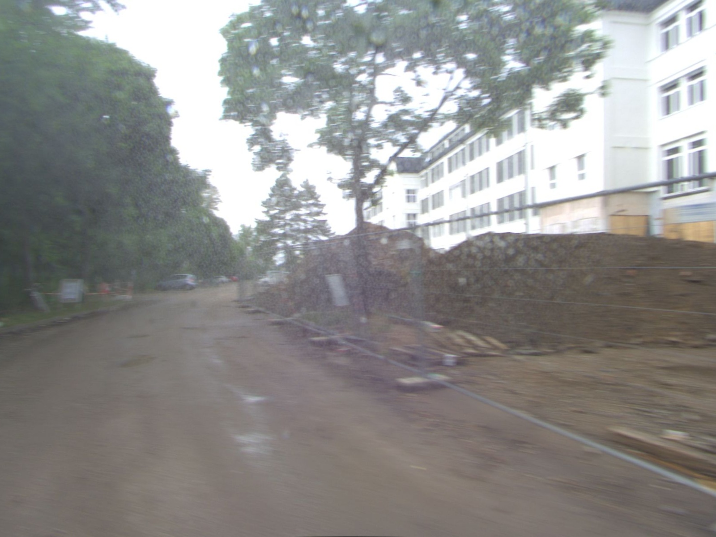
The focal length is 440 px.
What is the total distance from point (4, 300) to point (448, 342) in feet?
48.9

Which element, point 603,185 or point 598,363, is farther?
point 603,185

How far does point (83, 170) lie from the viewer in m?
14.4

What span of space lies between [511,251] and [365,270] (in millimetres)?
4150

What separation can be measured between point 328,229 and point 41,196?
183 feet

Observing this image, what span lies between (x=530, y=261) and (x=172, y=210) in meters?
18.1

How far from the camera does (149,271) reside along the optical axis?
4759 centimetres

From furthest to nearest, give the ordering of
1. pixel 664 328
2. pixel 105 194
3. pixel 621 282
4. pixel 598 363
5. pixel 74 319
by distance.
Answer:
pixel 105 194 → pixel 74 319 → pixel 621 282 → pixel 664 328 → pixel 598 363

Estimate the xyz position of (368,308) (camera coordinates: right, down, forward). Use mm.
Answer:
(239, 930, 10529)

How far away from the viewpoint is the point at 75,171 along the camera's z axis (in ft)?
48.5

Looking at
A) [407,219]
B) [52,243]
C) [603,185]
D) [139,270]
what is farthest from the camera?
[407,219]

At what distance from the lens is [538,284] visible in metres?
10.3

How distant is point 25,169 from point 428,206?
190 feet

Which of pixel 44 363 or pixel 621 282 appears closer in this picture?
pixel 44 363

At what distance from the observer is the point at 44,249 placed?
2309cm

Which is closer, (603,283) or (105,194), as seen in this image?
(603,283)

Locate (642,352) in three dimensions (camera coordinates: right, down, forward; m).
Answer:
(4.78, 1.37, 7.47)

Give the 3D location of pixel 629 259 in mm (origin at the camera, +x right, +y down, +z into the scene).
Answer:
(6091, -196, 9984)

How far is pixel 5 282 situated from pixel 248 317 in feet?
30.9

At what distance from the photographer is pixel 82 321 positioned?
1285 centimetres

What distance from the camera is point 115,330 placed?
1111 centimetres

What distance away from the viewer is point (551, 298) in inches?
383

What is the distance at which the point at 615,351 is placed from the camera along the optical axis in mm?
7853
